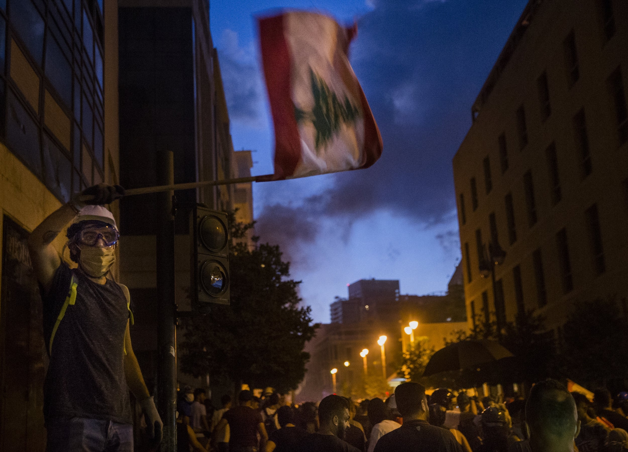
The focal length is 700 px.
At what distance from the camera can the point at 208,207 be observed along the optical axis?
641 cm

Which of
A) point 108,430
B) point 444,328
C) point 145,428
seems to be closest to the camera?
point 108,430

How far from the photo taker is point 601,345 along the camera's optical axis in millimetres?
19422

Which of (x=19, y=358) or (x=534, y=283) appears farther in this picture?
(x=534, y=283)

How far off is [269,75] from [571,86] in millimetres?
23845

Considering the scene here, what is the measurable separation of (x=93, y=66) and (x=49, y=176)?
17.4 feet

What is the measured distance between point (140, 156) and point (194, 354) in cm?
1166

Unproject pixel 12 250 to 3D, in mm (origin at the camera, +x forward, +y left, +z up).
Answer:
(10367, 4437, -355)

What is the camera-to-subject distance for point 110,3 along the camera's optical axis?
2028 cm

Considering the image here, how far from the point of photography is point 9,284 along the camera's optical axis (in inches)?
401

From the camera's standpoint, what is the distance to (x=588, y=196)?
25609 mm

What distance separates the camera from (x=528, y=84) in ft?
105

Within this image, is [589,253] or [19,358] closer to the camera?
[19,358]

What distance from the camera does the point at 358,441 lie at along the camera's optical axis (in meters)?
8.46

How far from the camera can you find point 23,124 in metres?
11.0

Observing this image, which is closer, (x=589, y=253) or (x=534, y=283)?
(x=589, y=253)

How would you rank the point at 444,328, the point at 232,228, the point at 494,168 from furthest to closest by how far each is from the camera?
1. the point at 444,328
2. the point at 494,168
3. the point at 232,228

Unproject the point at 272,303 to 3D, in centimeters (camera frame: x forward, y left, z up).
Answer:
(2794, 164, -306)

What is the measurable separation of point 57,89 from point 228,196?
4571 centimetres

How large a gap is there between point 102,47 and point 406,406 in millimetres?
15512

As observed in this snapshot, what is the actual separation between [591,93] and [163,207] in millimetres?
21852

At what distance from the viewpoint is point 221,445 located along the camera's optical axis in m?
11.1

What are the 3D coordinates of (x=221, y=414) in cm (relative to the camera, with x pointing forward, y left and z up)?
(1416, 186, -380)
